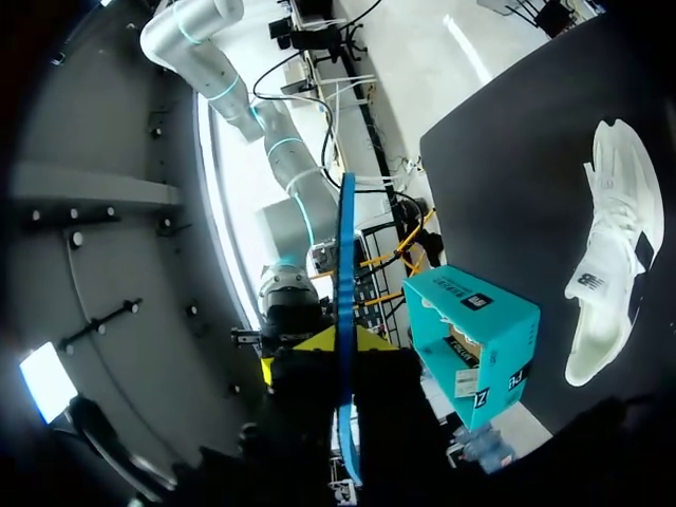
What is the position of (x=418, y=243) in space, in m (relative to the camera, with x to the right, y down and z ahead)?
(0.867, -0.056, 2.460)

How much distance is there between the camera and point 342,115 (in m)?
2.993

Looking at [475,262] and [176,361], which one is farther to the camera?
[176,361]

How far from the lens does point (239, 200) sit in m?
3.030

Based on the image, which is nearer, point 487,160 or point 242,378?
point 487,160

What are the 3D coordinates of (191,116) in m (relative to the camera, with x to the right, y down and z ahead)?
(-2.437, -2.115, 2.480)

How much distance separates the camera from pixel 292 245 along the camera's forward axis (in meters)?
0.350

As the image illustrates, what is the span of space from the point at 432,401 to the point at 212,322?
3560mm

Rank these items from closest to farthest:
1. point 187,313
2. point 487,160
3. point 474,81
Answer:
point 487,160 → point 474,81 → point 187,313

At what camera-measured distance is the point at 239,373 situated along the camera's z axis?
3.136 meters

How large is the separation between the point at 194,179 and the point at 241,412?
12.835 feet

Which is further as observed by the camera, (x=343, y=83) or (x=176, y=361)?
(x=343, y=83)

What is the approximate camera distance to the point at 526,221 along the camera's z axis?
28.9 centimetres

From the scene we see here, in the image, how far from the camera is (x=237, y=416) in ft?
8.572

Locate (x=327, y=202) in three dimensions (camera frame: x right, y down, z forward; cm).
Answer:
(-2.5, -7.6, 36.3)

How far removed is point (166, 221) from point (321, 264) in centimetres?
246.9

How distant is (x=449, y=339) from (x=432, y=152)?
62.3 cm

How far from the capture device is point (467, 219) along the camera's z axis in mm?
485

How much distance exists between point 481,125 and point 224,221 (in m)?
3.067

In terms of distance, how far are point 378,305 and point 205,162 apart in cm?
311.1

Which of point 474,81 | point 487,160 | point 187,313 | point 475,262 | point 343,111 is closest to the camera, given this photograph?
point 487,160

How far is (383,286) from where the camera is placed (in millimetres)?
3261

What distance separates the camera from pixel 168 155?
2511mm
